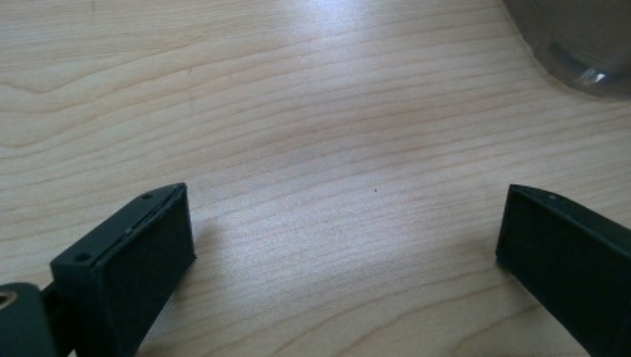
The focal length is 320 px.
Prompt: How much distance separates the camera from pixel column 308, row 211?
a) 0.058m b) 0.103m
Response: b

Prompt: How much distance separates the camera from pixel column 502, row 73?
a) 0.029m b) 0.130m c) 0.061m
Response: b

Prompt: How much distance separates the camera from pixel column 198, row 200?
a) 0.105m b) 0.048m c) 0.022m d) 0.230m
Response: a

